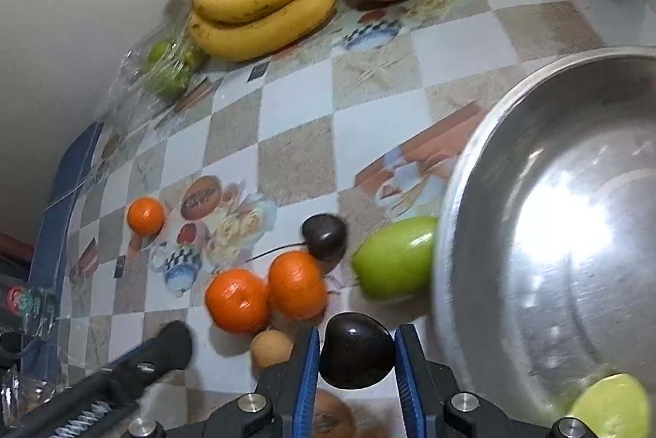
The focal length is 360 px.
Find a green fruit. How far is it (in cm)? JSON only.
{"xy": [396, 258], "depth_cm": 15.8}
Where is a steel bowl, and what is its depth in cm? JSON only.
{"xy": [448, 221], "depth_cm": 15.2}
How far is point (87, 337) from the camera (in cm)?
32.3
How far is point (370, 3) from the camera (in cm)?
27.4
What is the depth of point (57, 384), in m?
0.34
